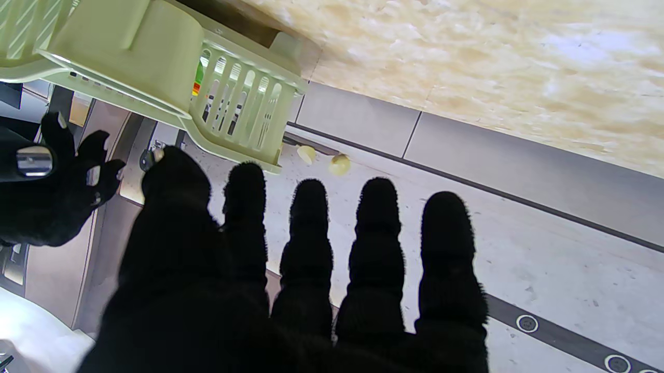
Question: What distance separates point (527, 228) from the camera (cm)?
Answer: ~48.2 cm

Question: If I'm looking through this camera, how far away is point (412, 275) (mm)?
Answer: ~541 mm

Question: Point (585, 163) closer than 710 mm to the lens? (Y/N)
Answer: Y

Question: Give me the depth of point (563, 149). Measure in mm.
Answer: ~436 mm

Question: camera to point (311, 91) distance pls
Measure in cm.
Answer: ~62.4 cm

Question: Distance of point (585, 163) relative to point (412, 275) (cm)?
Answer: ~33.7 cm

